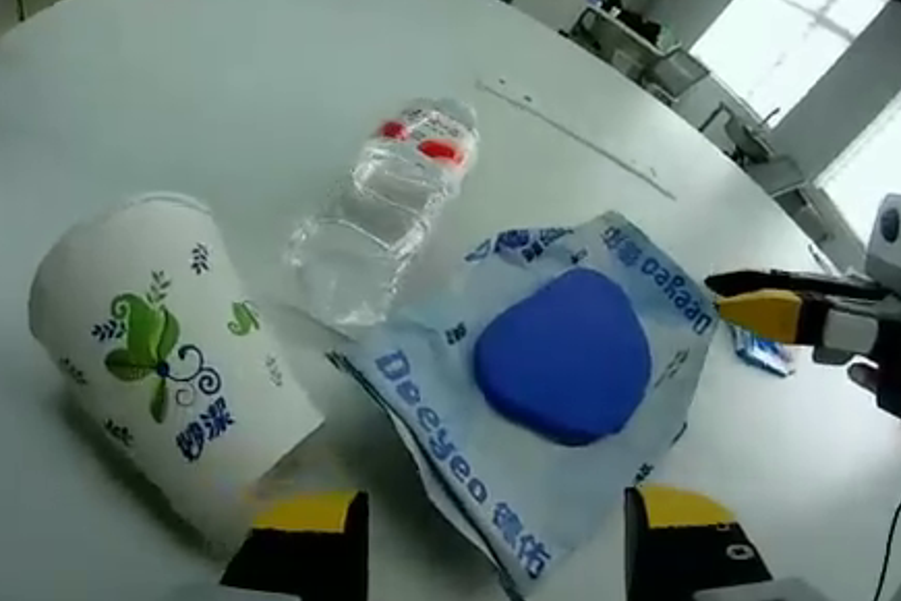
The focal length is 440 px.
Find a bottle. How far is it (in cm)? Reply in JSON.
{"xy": [357, 243], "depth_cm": 15.2}
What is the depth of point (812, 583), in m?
0.235
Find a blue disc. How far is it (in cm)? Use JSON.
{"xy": [564, 357], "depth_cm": 18.7}
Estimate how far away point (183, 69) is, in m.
0.210
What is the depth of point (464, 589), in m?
0.136
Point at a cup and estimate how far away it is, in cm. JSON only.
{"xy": [156, 334], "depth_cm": 8.0}
